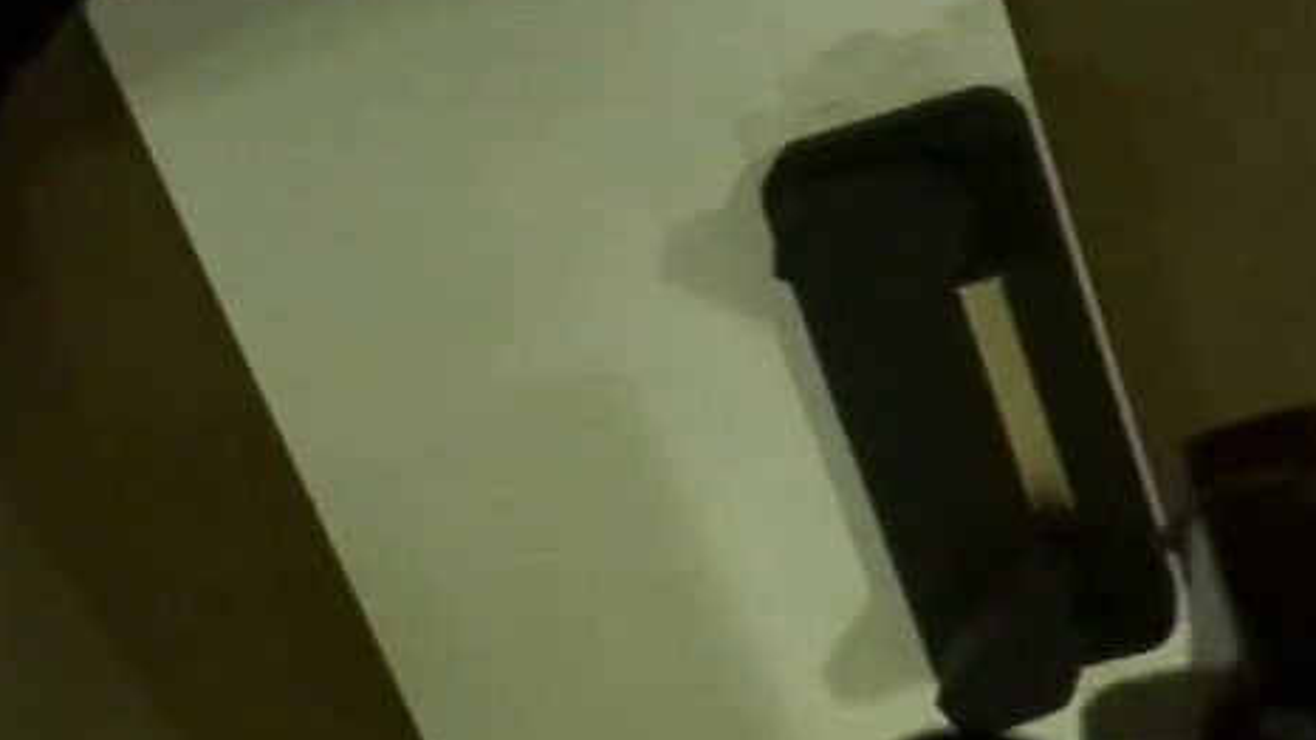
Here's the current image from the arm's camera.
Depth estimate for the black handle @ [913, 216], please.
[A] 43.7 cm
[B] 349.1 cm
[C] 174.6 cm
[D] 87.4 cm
A
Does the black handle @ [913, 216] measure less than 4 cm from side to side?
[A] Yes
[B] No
B
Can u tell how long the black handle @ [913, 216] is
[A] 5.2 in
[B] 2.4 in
A
